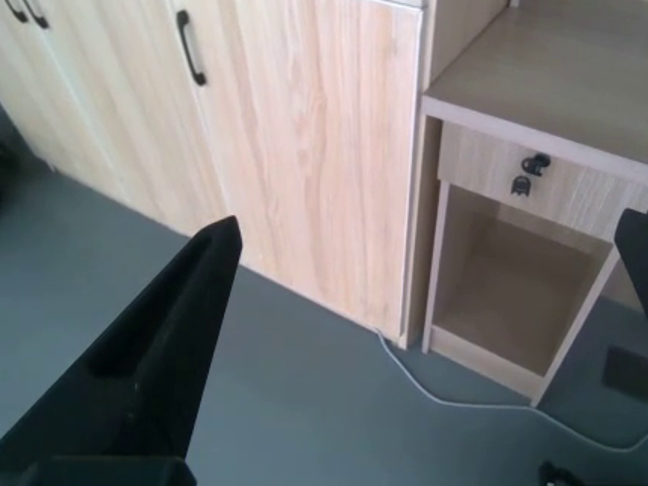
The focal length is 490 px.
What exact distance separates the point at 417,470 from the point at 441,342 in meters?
0.27

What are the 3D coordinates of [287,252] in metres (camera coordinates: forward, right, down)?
(1.080, -0.075, 0.022)

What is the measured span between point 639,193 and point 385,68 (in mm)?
362

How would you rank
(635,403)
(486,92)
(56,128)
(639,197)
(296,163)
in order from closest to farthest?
(639,197), (486,92), (296,163), (635,403), (56,128)

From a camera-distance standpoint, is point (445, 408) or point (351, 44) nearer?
point (351, 44)

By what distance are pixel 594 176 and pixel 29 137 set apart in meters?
1.43

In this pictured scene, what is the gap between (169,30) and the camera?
2.733 feet

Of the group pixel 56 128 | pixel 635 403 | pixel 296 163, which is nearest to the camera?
pixel 296 163

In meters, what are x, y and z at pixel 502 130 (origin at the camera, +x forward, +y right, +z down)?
(0.607, 0.228, -0.143)

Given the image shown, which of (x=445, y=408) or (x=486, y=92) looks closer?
(x=486, y=92)

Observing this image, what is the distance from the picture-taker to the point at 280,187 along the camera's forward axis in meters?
0.94

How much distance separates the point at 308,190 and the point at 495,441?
64.1 centimetres

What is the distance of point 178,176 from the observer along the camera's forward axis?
1125mm

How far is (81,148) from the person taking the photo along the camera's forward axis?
1.30 metres

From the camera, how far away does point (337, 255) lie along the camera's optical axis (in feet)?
3.24

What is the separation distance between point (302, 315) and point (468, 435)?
18.79 inches

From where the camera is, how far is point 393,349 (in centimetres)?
113.7

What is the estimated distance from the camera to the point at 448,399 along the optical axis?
1047mm

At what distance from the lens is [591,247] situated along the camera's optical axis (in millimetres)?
1084

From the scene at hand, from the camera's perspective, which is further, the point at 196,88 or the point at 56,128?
the point at 56,128

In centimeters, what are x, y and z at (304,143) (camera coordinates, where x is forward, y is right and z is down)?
(82.7, -3.0, -16.3)

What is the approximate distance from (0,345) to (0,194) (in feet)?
1.81

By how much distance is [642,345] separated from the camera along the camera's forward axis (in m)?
1.06
